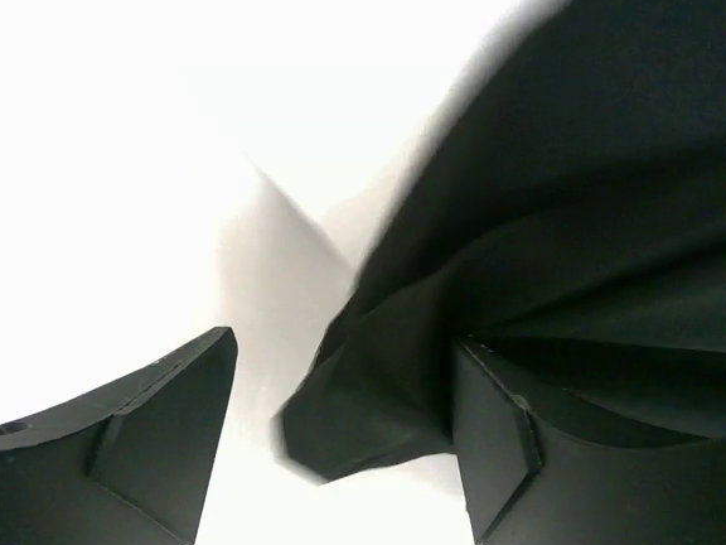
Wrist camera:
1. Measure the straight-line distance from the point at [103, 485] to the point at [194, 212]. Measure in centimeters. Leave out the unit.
16.8
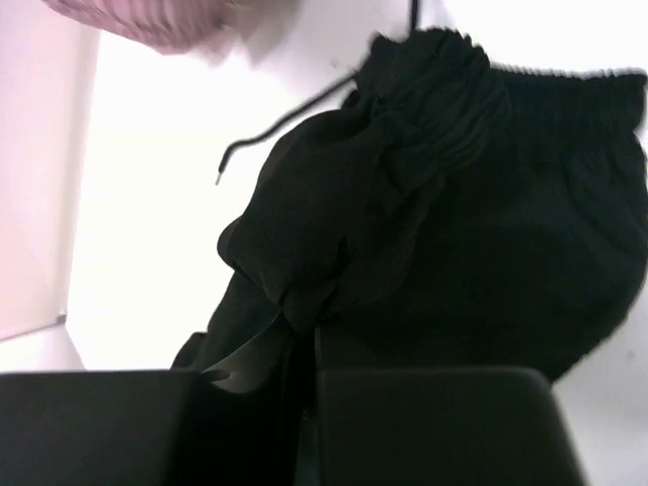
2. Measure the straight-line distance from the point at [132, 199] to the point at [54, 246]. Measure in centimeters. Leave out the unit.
33.2
